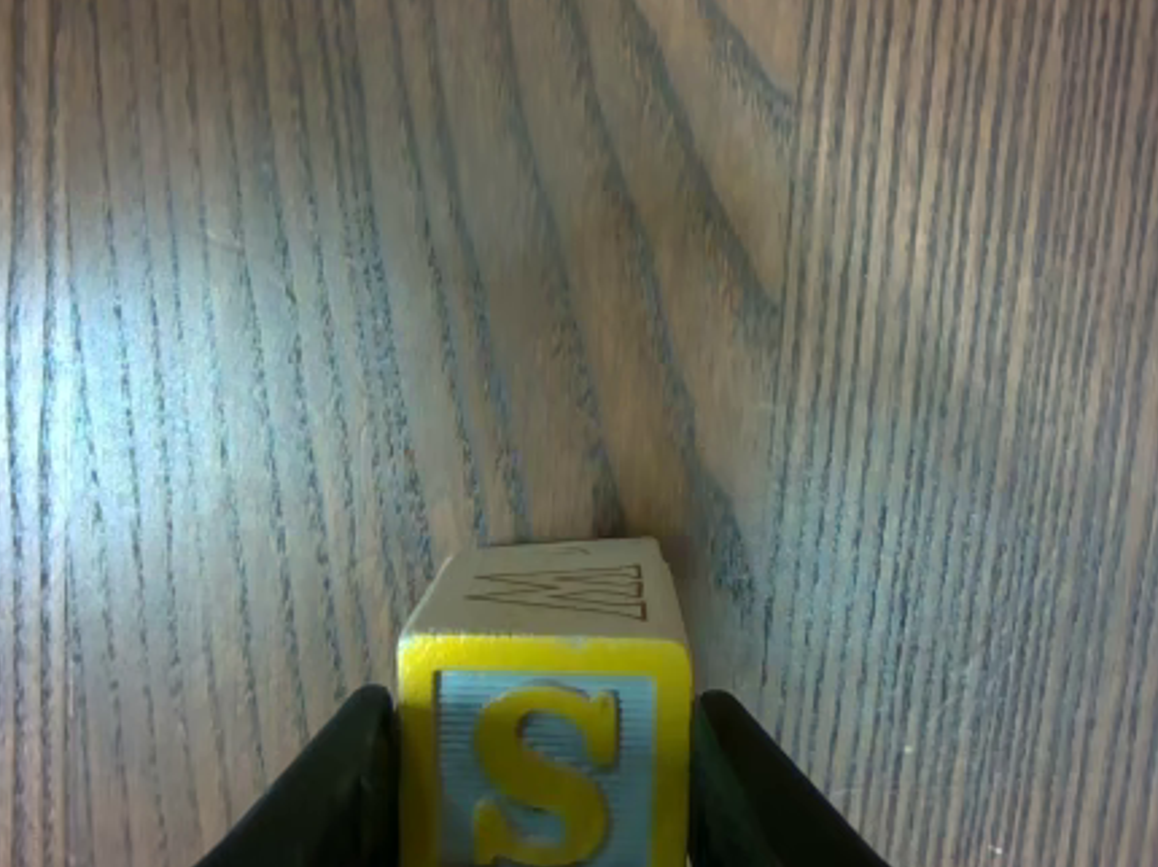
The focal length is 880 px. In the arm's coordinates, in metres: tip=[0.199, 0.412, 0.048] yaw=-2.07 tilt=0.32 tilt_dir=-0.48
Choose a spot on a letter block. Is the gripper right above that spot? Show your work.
Letter block: at (537, 744)
Going straight down, the gripper lands at: (566, 734)
Offset right in the picture ≈ -0.003 m
Offset up in the picture ≈ 0.005 m
Picture right, in the arm's axes = (cos(yaw), sin(yaw)) = (cos(-2.07), sin(-2.07)) = (-0.479, -0.878)
Picture up, in the arm's axes = (-sin(yaw), cos(yaw)) = (0.878, -0.479)
Move = offset right × picture right + offset up × picture up = -0.003 × (-0.479, -0.878) + 0.005 × (0.878, -0.479) = (0.006, 0.000) m
Goal = tip + move = (0.199, 0.412) + (0.006, 0.000) = (0.205, 0.412) m
Distance to move = √(0.006² + 0.000²) = 0.006 m
Lined up (within 0.02 m)? 0.006 < 0.02, so yes
